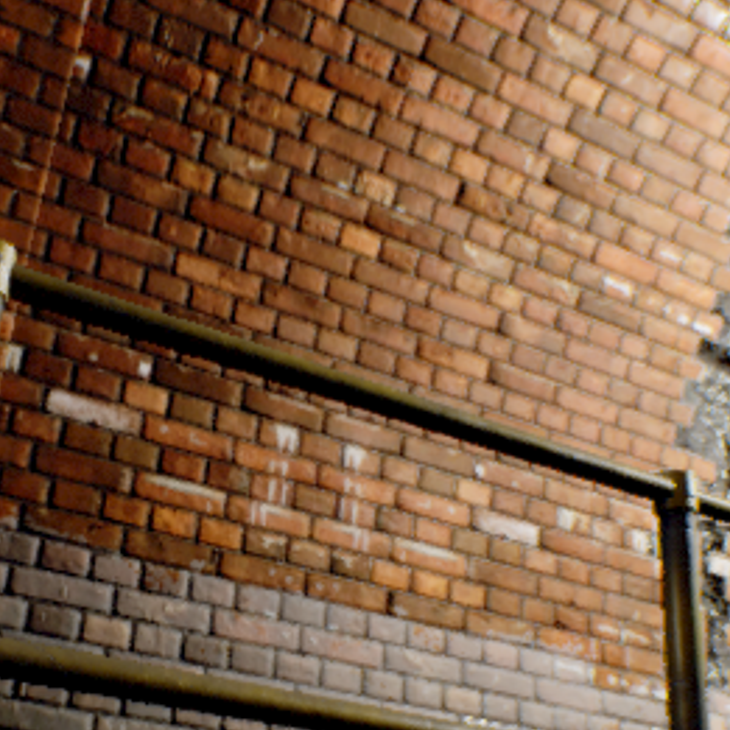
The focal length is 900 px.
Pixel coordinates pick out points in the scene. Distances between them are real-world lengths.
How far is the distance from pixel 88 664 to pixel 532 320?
9.20ft

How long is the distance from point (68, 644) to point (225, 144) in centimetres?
167

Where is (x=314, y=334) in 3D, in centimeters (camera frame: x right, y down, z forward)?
(-19, -9, 313)

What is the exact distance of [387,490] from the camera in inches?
123

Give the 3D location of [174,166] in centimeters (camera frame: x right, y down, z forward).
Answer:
(-63, -62, 295)

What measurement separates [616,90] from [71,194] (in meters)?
1.99

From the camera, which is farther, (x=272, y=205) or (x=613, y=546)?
(x=613, y=546)

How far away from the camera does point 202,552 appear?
266cm

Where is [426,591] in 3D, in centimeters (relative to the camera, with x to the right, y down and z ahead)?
(20, 78, 306)

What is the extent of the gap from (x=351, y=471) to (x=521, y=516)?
73 centimetres

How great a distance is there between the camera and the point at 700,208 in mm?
3899

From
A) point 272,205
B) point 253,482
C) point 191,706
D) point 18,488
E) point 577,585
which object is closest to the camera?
point 191,706

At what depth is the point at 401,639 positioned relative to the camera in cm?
293

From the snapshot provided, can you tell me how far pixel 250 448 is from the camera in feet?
9.45

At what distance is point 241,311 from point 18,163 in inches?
33.4

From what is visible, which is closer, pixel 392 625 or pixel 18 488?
pixel 18 488

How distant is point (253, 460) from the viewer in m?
2.87

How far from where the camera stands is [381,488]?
10.2ft

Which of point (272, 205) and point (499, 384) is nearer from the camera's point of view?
point (272, 205)

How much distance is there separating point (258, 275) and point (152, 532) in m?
0.96

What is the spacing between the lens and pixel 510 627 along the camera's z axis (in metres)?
3.20

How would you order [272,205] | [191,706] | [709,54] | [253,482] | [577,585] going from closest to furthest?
[191,706] → [253,482] → [272,205] → [577,585] → [709,54]

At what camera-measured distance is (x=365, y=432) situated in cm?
314
